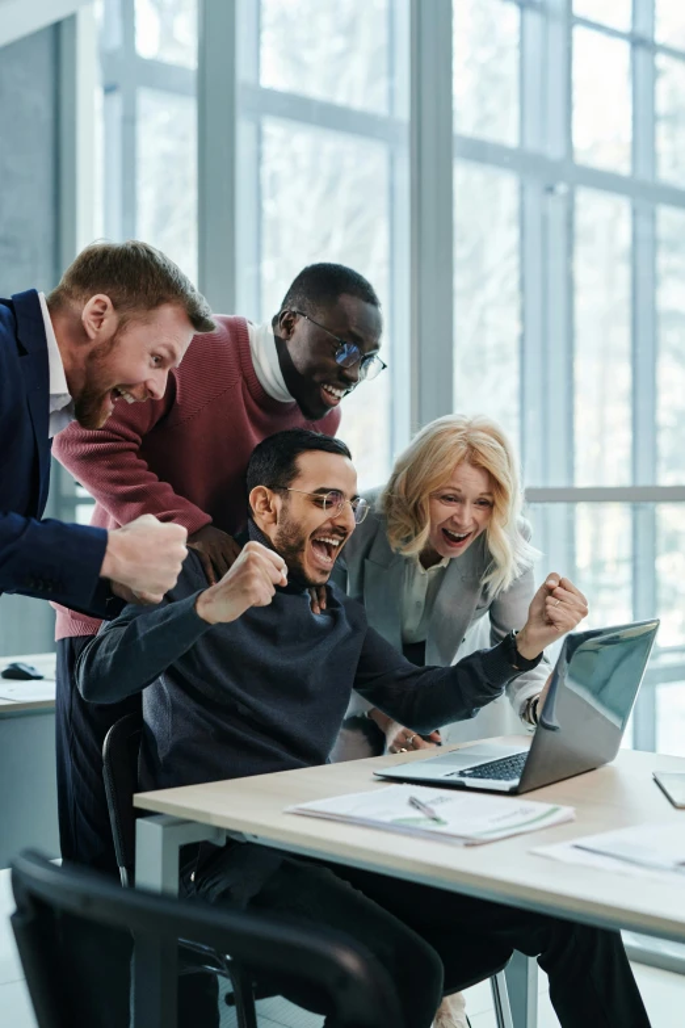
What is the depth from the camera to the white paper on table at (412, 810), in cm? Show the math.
Opposite edges: (288, 812), (573, 816)
Real span across the view: about 38.3 cm
Span in pixels = sqrt((573 - 288)^2 + (816 - 812)^2) = 285 px
Focal length: about 1180 px
Distance from the camera = focal length * real span / span in pixels = 1180 * 38.3 / 285 = 158.6 cm
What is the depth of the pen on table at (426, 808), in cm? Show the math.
Opposite edges: (408, 797), (444, 822)
Real span across the view: about 5.9 cm
Span in pixels = sqrt((444 - 408)^2 + (822 - 797)^2) = 44 px
Distance from the camera = focal length * real span / span in pixels = 1180 * 5.9 / 44 = 158.2 cm
